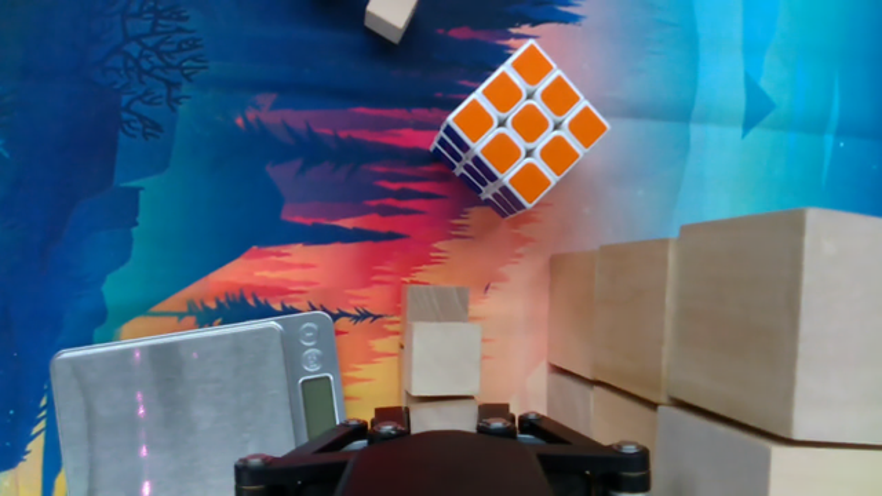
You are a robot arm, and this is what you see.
Q: To set a sponge in the opposite half of the image from the small pale wooden block at (776, 343), should the robot put it in the left or right half?
A: left
Q: When passing the small pale wooden block at (776, 343) over to the bigger cube at (525, 126), does the object travel rightward in the photo?
A: no
Q: A gripper starting at the camera moves straight at a fixed speed. Which of the small pale wooden block at (776, 343) or the bigger cube at (525, 126) takes less time to reach?
A: the small pale wooden block
Q: Sweeping upward from the bottom border of the picture, would the bigger cube at (525, 126) be reached after the small pale wooden block at (776, 343)?
A: yes
